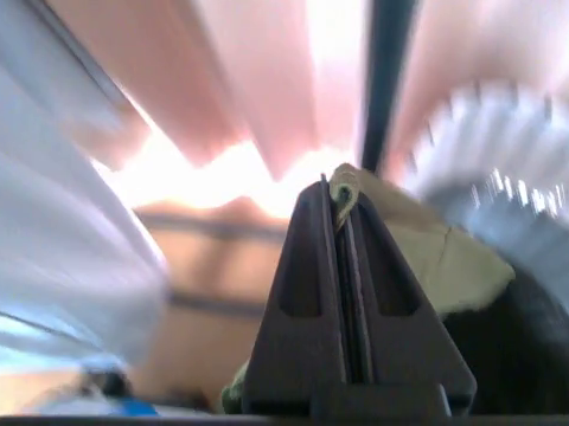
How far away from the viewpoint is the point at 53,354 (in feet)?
1.466

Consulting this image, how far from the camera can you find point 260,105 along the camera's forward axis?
0.545m

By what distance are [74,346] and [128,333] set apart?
0.112 meters

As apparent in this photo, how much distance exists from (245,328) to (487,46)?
2.060 ft

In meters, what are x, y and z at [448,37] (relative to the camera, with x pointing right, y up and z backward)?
(0.170, 0.181, -0.383)

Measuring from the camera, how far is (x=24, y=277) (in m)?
0.390

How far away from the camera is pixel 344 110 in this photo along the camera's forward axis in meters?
0.536

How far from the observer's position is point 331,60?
0.449 metres

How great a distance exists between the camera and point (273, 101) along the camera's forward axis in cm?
53.2

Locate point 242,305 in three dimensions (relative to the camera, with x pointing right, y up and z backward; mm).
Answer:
(-83, -190, -786)

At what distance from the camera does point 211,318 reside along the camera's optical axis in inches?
30.78

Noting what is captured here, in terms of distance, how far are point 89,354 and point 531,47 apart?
63.5 cm

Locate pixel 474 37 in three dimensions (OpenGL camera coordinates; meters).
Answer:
(0.195, 0.180, -0.378)

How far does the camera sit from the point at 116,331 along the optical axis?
0.559 m

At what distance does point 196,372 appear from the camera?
753mm
